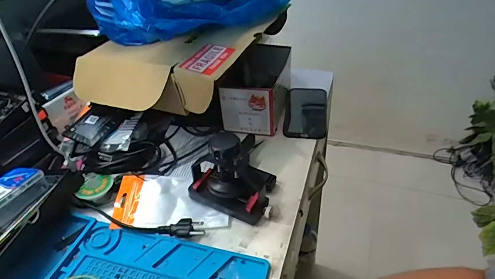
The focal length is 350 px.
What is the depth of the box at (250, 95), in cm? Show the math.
Endpoints: (258, 43), (258, 135)
True span ≈ 17.5 cm
Span in the image = 135 - 43 = 92 px
Depth = focal length · true span / span in the image = 350 · 17.5 / 92 = 66.6 cm
